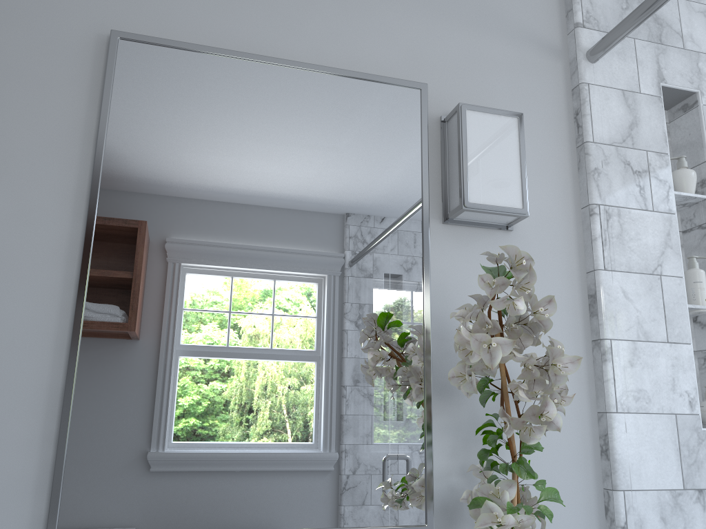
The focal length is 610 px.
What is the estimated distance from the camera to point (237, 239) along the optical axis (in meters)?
1.22

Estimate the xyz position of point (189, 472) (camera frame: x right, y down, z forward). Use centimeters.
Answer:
(-29, 37, 109)

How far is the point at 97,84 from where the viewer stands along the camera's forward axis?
4.07ft

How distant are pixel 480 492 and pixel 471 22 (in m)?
1.12

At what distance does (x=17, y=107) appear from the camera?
3.89ft

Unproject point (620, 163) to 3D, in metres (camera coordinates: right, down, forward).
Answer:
(2.19, -0.83, 5.00)

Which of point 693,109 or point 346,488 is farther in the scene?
point 693,109

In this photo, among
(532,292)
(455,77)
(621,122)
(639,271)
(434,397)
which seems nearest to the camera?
(532,292)

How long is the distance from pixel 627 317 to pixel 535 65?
3.41 m

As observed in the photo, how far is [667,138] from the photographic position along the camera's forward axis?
4.83m

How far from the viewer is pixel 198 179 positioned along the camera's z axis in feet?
4.02

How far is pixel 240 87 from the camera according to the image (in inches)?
51.0

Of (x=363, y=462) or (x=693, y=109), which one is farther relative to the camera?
(x=693, y=109)

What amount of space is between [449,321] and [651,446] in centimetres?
325

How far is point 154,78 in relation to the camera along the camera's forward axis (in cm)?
125

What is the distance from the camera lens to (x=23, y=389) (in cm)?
108

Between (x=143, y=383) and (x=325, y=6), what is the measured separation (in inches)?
36.9

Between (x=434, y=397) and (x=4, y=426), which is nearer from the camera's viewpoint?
(x=4, y=426)

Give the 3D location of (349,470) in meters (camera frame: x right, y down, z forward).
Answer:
(-0.01, 0.39, 1.17)

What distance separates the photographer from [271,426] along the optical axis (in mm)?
1152

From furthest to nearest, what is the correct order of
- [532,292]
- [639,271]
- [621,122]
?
1. [621,122]
2. [639,271]
3. [532,292]

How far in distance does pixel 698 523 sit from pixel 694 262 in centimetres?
180

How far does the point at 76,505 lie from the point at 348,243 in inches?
27.1
